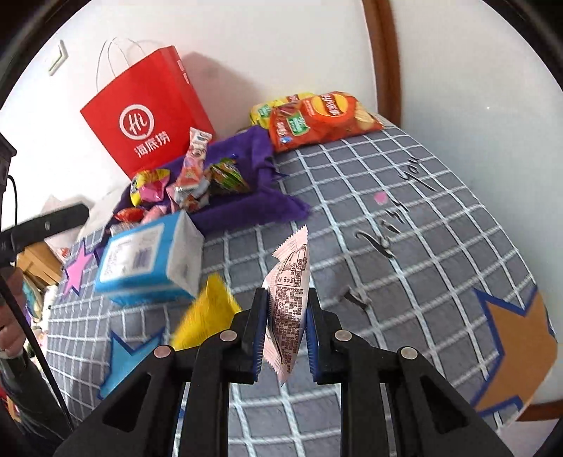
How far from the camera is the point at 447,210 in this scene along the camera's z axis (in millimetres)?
205

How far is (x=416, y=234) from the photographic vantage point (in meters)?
0.20

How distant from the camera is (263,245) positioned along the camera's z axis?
0.803 feet

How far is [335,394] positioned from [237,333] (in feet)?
0.38

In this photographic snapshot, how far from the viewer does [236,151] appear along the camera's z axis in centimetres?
37.1

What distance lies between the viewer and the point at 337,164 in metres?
0.30

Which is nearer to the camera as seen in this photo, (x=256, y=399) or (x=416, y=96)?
(x=256, y=399)

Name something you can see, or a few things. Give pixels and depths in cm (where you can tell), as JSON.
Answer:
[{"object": "yellow triangular packet", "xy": [208, 313]}, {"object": "pale pink printed packet", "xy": [289, 309], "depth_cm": 9.9}, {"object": "yellow bag", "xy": [274, 105]}, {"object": "orange chips bag", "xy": [324, 116], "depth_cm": 32.6}, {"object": "grey checked cloth", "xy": [405, 281], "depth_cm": 17.5}, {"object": "red paper bag", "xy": [148, 116], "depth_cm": 31.5}]

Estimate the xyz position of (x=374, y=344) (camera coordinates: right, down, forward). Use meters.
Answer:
(0.072, 0.085, 0.149)

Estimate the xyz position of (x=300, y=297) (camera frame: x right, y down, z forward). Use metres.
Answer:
(0.007, 0.028, 0.100)

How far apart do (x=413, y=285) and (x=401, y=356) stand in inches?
5.17

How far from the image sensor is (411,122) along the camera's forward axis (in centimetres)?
44.4

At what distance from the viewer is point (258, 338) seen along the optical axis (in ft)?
0.27

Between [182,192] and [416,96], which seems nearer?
[182,192]

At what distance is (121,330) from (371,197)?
0.38m

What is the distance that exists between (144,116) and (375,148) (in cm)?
44.1

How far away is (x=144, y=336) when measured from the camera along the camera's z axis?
20.4cm
